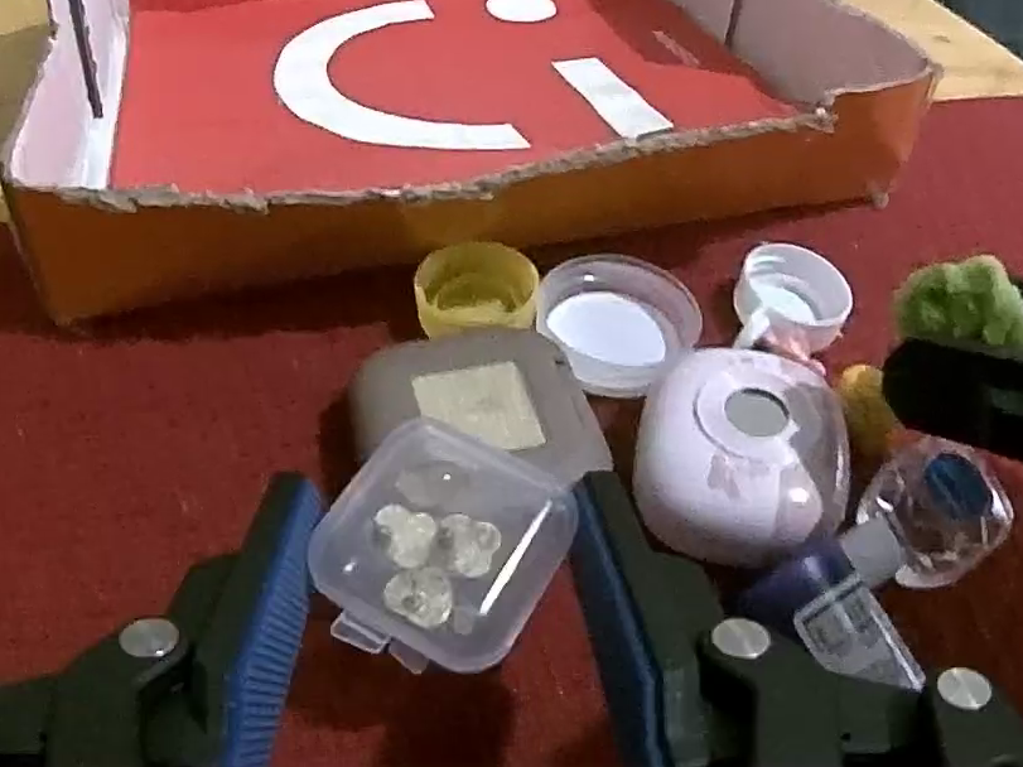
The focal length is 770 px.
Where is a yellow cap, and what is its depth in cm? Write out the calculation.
Position in the image: (474, 288)
Endpoints: (414, 293), (539, 280)
Apparent size = √((539 − 414)² + (293 − 280)²) = 126 px
Actual size ≈ 3.1 cm
Distance = focal length × actual size / apparent size = 770 × 3.1 / 126 = 18.9 cm
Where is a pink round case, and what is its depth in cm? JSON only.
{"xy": [739, 458], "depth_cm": 13.7}
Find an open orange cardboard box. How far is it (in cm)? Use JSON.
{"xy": [443, 218], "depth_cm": 18.3}
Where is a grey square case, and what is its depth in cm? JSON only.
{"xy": [474, 395], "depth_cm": 15.5}
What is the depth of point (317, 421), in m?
0.17
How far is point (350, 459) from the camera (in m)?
0.16
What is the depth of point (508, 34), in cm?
32.3
